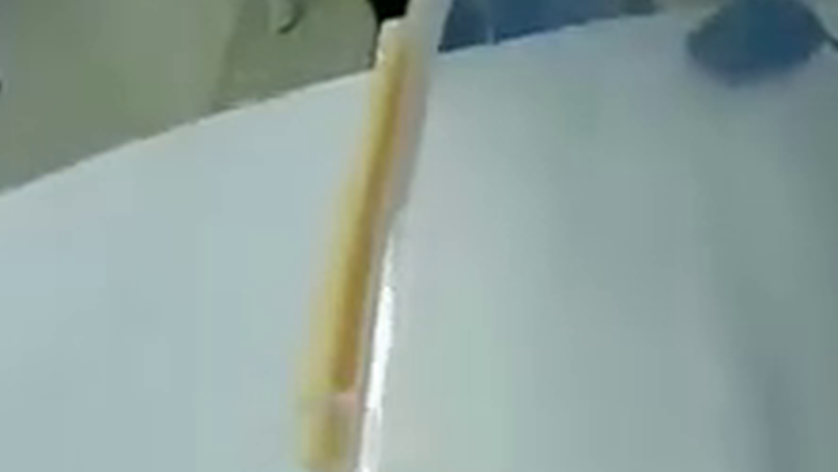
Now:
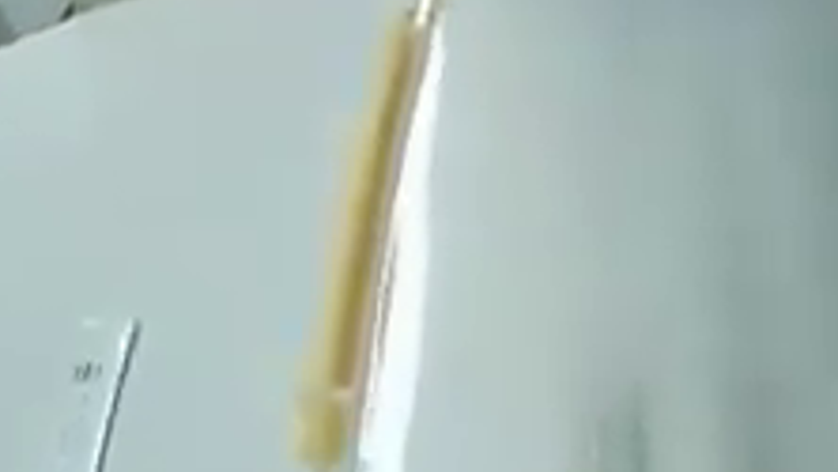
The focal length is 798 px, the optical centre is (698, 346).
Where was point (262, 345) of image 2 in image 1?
out of view
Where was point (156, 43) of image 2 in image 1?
[50, 271]
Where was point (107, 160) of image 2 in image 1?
[24, 449]
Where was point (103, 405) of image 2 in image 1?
out of view
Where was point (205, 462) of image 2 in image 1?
out of view
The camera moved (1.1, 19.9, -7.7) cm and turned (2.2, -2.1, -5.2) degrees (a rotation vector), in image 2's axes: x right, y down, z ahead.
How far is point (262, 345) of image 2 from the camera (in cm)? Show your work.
Match in image 1: out of view, so can't triangulate
Depth by eye ≈ 41.0 cm
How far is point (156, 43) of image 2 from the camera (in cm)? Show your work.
Match in image 1: (50, 271)
Lens distortion: too large to triangulate
Depth by eye ≈ 59.0 cm
